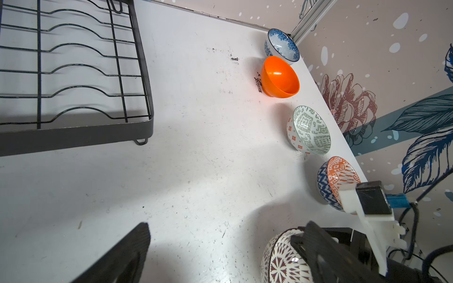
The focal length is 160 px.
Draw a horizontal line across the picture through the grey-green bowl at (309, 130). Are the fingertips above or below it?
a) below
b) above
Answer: a
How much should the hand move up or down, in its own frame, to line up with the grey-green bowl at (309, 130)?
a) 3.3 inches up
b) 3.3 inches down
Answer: b
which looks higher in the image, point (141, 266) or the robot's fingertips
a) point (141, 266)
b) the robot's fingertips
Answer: b
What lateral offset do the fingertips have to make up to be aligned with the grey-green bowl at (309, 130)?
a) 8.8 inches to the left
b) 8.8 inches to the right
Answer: b
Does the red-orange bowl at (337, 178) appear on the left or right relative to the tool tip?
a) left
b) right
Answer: b
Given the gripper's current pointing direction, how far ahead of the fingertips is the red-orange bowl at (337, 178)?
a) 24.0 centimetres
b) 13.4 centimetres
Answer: a
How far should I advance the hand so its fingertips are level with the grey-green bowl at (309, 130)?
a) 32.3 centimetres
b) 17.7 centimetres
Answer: a
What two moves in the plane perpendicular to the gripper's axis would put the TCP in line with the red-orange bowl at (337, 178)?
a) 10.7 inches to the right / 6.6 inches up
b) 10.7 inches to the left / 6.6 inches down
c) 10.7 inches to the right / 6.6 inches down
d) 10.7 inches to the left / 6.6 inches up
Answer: c
